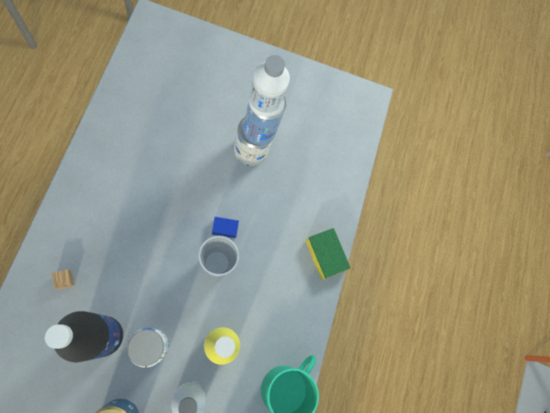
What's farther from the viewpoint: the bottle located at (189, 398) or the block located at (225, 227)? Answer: Measured from the camera, the farther of the bottle located at (189, 398) and the block located at (225, 227) is the block.
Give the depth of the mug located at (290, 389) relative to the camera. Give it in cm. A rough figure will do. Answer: Looking through the camera, the mug located at (290, 389) is about 92 centimeters away.
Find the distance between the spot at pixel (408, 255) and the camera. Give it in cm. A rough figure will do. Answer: In camera coordinates, the spot at pixel (408, 255) has a depth of 179 centimeters.
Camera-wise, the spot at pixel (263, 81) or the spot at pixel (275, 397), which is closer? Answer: Of the spot at pixel (263, 81) and the spot at pixel (275, 397), the lower depth value goes to the spot at pixel (263, 81).
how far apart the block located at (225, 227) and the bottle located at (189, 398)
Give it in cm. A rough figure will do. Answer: Measured point to point, the block located at (225, 227) and the bottle located at (189, 398) are 34 centimeters apart.
